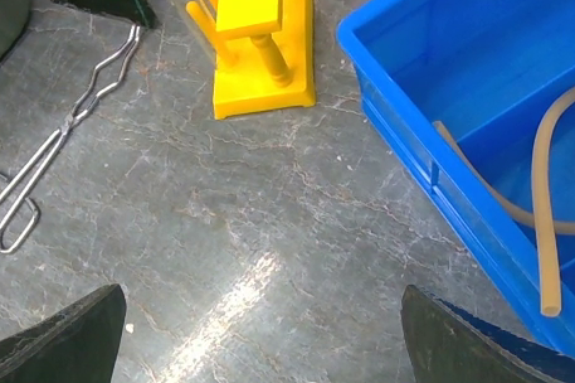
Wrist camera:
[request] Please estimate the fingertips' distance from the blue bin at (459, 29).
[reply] The distance separating the blue bin at (459, 29) from the fingertips is 26.6 centimetres.
